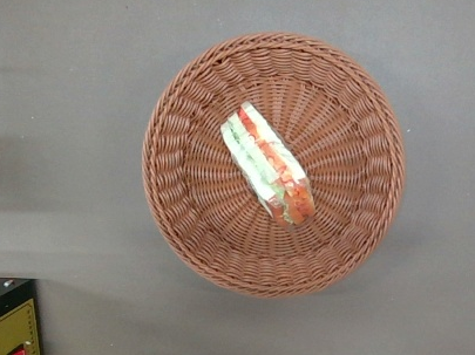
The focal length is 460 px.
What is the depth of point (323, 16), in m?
0.520
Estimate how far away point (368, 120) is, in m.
0.515
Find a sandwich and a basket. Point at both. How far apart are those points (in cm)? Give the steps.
Sandwich: at (267, 165), depth ~ 45.0 cm
Basket: at (189, 212), depth ~ 55.4 cm
Difference in the image plane ~ 11.0 cm
Depth difference = 55.4 - 45.0 = 10.4 cm
Distance = sqrt(difference in the image plane**2 + depth difference**2) = sqrt(11.0**2 + 10.4**2) = 15.1 cm
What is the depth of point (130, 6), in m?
0.521
